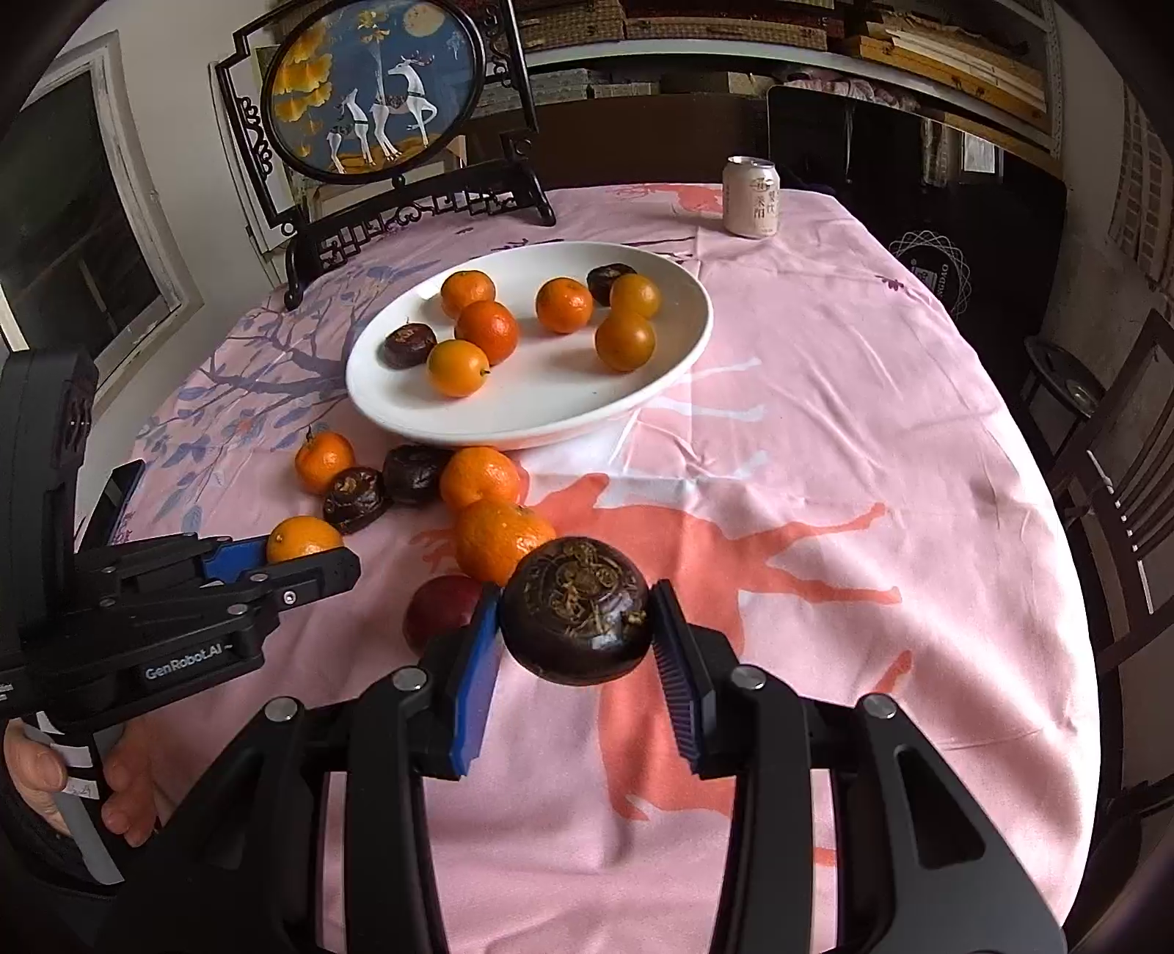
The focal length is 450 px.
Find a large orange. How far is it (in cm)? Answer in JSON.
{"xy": [495, 534], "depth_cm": 17.9}
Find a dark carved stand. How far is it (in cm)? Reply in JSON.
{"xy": [491, 187], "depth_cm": 53.0}
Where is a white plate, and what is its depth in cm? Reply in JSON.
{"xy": [552, 389], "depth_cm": 27.8}
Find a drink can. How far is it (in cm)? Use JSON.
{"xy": [748, 180], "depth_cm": 38.0}
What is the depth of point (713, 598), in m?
0.182
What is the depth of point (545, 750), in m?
0.151
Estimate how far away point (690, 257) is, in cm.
39.3
